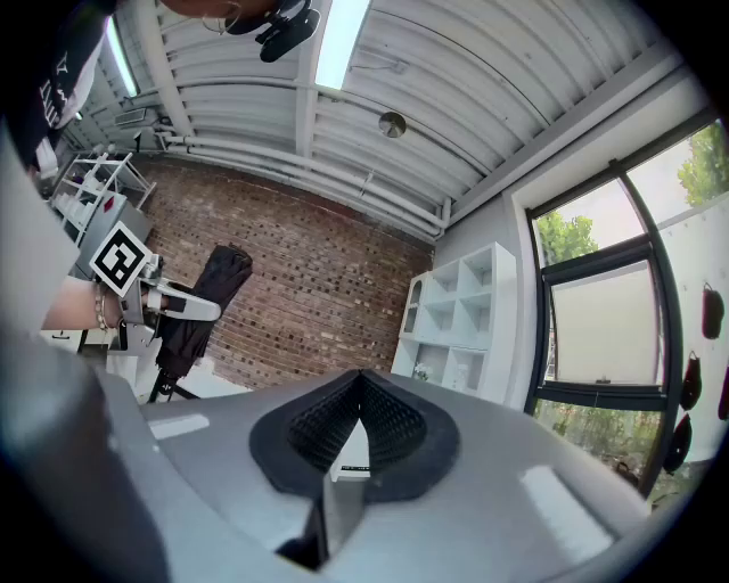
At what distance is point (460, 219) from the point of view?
167.1cm

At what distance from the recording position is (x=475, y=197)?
1338 millimetres

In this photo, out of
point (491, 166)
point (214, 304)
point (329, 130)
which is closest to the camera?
point (214, 304)

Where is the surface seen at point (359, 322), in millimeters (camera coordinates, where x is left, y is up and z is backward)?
(30, -335, -1604)

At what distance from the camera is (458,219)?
5.339ft

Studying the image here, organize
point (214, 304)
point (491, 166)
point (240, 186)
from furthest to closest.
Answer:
point (240, 186) > point (491, 166) > point (214, 304)

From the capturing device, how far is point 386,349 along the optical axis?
5.350 ft

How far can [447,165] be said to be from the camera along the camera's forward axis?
4.287 feet

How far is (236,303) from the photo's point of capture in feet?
4.329

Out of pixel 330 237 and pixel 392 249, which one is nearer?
pixel 330 237

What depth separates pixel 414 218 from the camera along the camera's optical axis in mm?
1653

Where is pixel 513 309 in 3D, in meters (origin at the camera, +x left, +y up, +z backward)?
(-0.852, -0.123, -0.788)

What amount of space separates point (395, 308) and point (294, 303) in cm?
98.5

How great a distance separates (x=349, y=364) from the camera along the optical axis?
1506mm

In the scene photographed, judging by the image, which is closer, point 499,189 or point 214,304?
point 214,304

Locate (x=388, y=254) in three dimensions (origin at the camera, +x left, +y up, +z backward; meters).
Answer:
(-0.284, 0.355, -1.820)

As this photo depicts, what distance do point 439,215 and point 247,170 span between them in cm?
222.8

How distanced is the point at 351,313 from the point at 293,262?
0.724 m

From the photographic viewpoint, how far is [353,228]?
1760 mm

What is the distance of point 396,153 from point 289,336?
76.42 inches

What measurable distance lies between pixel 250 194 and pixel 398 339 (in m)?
2.178

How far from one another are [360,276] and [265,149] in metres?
1.529

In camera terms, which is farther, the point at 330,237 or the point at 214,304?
the point at 330,237
